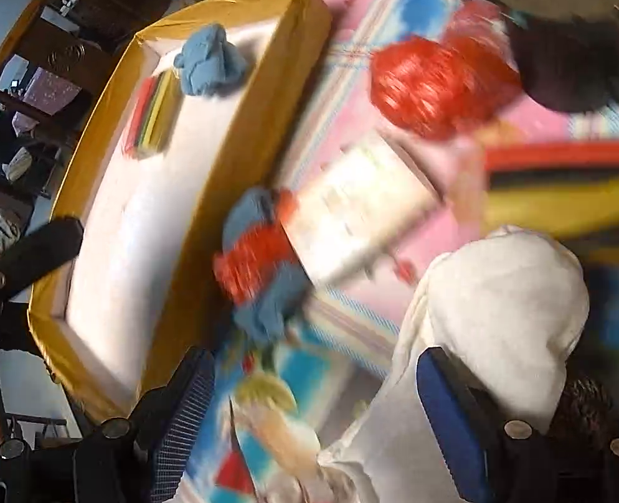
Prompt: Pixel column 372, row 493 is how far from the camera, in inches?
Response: 4.2 inches.

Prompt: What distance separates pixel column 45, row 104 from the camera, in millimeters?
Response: 2682 millimeters.

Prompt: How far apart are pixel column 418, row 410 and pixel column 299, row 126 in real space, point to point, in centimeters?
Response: 18.1 centimeters.

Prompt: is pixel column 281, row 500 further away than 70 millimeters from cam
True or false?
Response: True.

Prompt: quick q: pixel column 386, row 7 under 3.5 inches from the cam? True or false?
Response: False.

